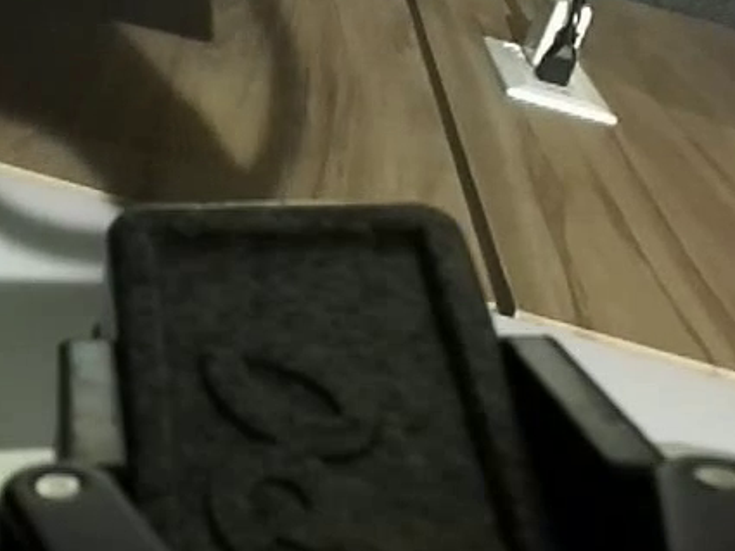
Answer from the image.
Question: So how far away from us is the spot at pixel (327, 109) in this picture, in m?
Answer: 0.833

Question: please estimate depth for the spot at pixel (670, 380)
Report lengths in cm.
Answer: 64.7

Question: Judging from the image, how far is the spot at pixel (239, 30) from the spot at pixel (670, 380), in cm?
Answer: 43.4

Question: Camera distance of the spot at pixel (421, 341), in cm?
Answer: 16.4

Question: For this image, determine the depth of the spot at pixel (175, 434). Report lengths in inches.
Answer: 5.8

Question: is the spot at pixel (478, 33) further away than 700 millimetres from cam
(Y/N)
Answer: Y

